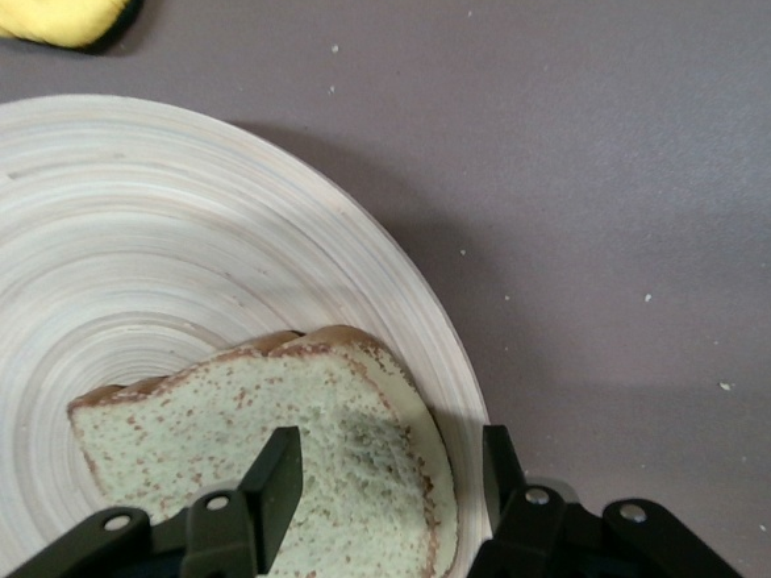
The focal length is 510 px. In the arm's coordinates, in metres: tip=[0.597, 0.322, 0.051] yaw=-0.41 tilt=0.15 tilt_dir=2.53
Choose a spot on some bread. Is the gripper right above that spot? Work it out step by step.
Bread: at (159, 440)
Going straight down, the gripper lands at: (393, 444)
Gap right in the image ≈ -0.083 m
Gap up in the image ≈ -0.002 m
Image right, in the arm's axes = (cos(yaw), sin(yaw)) = (cos(-0.41), sin(-0.41)) = (0.917, -0.399)
Image up, in the arm's axes = (-sin(yaw), cos(yaw)) = (0.399, 0.917)
Move = gap right × image right + gap up × image up = -0.083 × (0.917, -0.399) + (-0.002) × (0.399, 0.917) = (-0.077, 0.031) m
Target = tip + move = (0.597, 0.322) + (-0.077, 0.031) = (0.520, 0.353) m
Length of the move = √((-0.077)² + 0.031²) = 0.083 m
Lined up (within 0.02 m)? 0.083 ≥ 0.02, so no
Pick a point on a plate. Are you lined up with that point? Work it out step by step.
Plate: at (167, 238)
Going straight down, the gripper lands at: (393, 444)
Gap right in the image ≈ -0.094 m
Gap up in the image ≈ 0.068 m
Image right, in the arm's axes = (cos(yaw), sin(yaw)) = (cos(-0.41), sin(-0.41)) = (0.917, -0.399)
Image up, in the arm's axes = (-sin(yaw), cos(yaw)) = (0.399, 0.917)
Move = gap right × image right + gap up × image up = -0.094 × (0.917, -0.399) + 0.068 × (0.399, 0.917) = (-0.059, 0.100) m
Target = tip + move = (0.597, 0.322) + (-0.059, 0.100) = (0.538, 0.422) m
Length of the move = √((-0.059)² + 0.100²) = 0.116 m
Lined up (within 0.02 m)? 0.116 ≥ 0.02, so no
